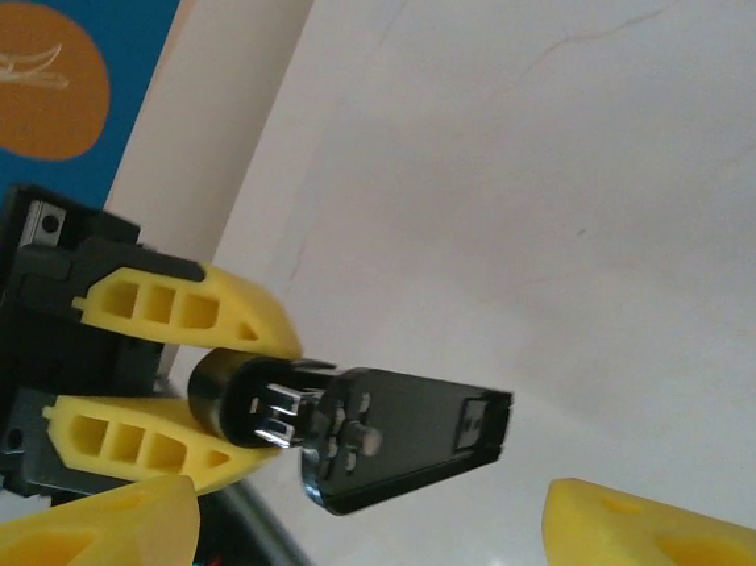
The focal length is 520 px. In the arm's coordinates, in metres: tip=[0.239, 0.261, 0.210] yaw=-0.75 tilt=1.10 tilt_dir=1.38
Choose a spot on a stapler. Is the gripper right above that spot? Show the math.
Stapler: pixel (406, 441)
Spot straight below the gripper: (701, 516)
Error right in the image ≈ -0.037 m
Error up in the image ≈ 0.020 m
Image right, in the arm's axes = (cos(yaw), sin(yaw)) = (cos(-0.75), sin(-0.75)) = (0.732, -0.682)
Image up, in the arm's axes = (-sin(yaw), cos(yaw)) = (0.682, 0.732)
Move = error right × image right + error up × image up = -0.037 × (0.732, -0.682) + 0.020 × (0.682, 0.732) = (-0.013, 0.040) m
Goal = tip + move = (0.239, 0.261) + (-0.013, 0.040) = (0.226, 0.301) m
Length of the move = √((-0.013)² + 0.040²) = 0.042 m
Lined up (within 0.02 m)? 0.042 ≥ 0.02, so no
